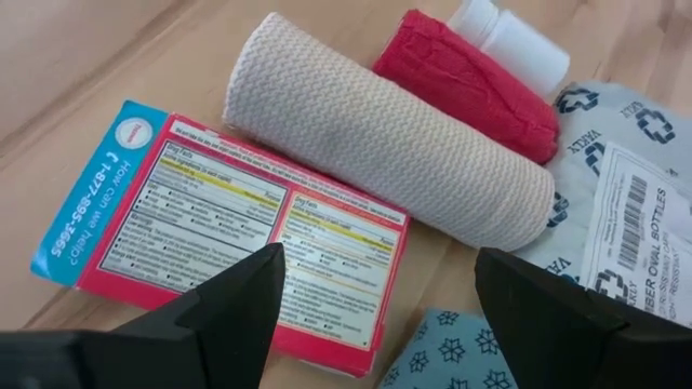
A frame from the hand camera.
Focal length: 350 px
### Of the two ends of the x-interval covering the white bottle at pixel (514,39) and the beige roll at pixel (390,162), which, right or left, is set by the white bottle at pixel (514,39)?
right

### Which direction, right or left as seen in the image, should the white bottle at pixel (514,39) be nudged to get it closer to the beige roll at pixel (390,162)?
left

### A gripper heading camera-left to come level with the red roll at pixel (469,80) halts here. Which error is this, stopped short or overshot?
overshot

